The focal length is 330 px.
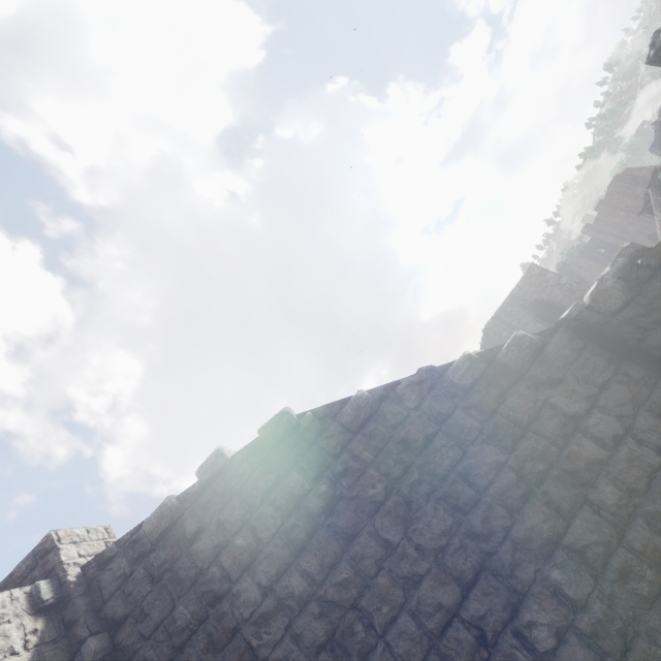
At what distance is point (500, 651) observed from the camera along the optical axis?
385cm

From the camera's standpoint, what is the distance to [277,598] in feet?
15.4

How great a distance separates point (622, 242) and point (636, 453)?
216ft

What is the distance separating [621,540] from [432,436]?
8.00ft

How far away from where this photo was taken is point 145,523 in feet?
18.7

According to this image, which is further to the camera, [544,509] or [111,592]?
[111,592]

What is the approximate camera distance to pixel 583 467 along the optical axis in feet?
14.7

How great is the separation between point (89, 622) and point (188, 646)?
1.72 metres

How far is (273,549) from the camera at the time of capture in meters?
4.99

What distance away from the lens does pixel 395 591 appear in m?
4.37

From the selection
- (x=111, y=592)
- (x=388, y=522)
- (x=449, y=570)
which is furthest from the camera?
(x=111, y=592)

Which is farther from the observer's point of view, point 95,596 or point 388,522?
point 95,596

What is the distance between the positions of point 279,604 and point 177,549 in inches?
76.8

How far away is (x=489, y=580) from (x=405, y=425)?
2.16 metres

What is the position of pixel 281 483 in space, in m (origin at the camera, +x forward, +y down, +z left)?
(5.41, 2.51, 0.80)

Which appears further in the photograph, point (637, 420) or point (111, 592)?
point (111, 592)

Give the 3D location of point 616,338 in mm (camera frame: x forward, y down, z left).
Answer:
(5039, 118, -4354)

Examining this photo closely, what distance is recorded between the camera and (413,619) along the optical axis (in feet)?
13.7

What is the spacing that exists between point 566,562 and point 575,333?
327 centimetres

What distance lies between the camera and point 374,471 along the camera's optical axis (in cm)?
512

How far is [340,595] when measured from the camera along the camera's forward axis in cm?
451

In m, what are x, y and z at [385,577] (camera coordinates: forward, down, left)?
(4.46, 3.34, -0.75)

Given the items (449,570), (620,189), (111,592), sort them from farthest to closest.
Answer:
(620,189)
(111,592)
(449,570)
